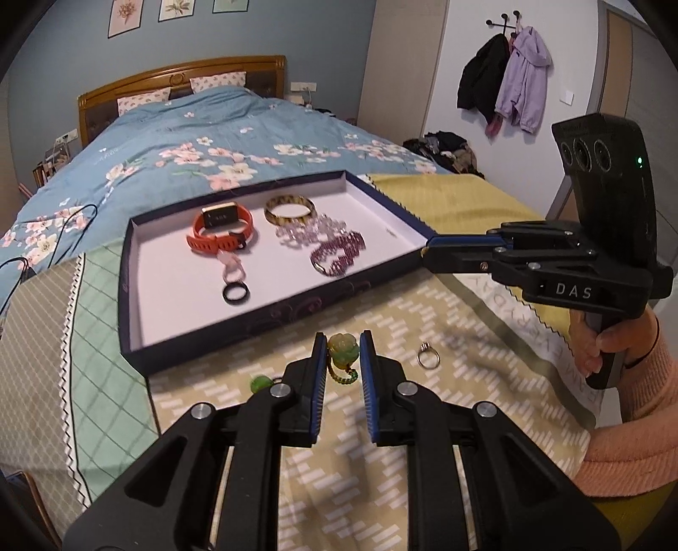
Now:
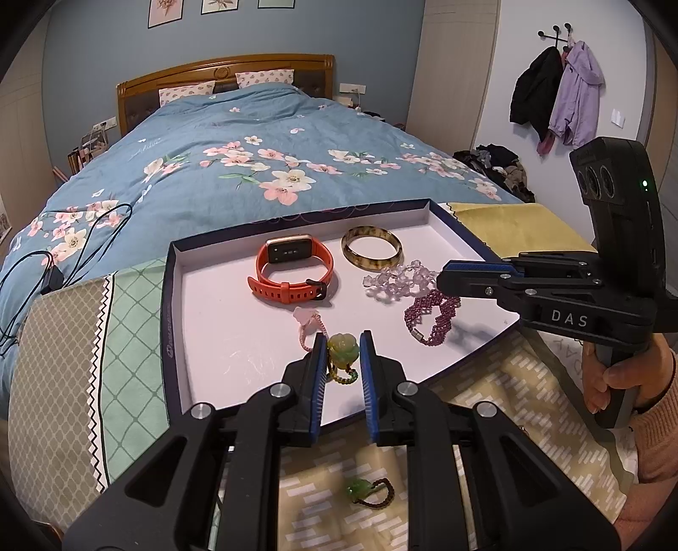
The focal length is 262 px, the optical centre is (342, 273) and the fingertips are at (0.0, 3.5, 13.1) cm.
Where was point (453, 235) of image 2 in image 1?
[368, 198]
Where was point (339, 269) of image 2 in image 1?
[259, 227]
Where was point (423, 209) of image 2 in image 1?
[339, 179]
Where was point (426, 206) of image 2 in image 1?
[342, 177]
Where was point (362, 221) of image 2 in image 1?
[282, 191]
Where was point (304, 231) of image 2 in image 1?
[231, 200]
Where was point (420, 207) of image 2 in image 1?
[337, 178]
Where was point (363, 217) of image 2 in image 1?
[283, 188]
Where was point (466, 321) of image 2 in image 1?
[369, 259]
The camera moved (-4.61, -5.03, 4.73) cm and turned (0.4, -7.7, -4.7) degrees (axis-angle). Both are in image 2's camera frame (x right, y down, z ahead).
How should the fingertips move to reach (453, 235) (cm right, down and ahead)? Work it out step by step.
Match in image 1: (368, 198)
Lens distortion: too large to triangulate
Estimated depth ≈ 28.8 cm
Right of the camera ≈ 13.2 cm
Down from the camera ≈ -4.5 cm
Offset = (right, down, depth) - fingertips = (13.2, -4.5, 28.8) - (0.0, 3.5, 13.1) = (13.2, -8.0, 15.7) cm
Would the fingertips close on that exact spot? no
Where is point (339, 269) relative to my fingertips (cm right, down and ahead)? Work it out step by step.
Match in image 1: (259, 227)
Lens distortion: small
With the camera's turn undone = (259, 227) rotated by (-0.4, 7.7, 4.7) degrees = (300, 225)
Shift in y = 225 - 269 = -44 px
Pixels from centre = 225 - 273 = -48 px
Depth = (focal length × move down - pixels from centre × move ahead) / shift = (262 × (-5.03) - (-48) × 4.73) / (-44) = (-1317.86 - (-227.04)) / (-44) = -1090.82 / (-44) = 24.8 cm
Right of the camera = (x - centre x) × depth / focal length = (339 - 342) × 24.8 / 262 = -0.3 cm
Down from the camera = (y - centre y) × depth / focal length = (269 - 273) × 24.8 / 262 = -0.4 cm
Offset = (right, down, depth) - fingertips = (-0.3, -0.4, 24.8) - (0.0, 3.5, 13.1) = (-0.3, -3.9, 11.7) cm
Would the fingertips close on that exact spot? no
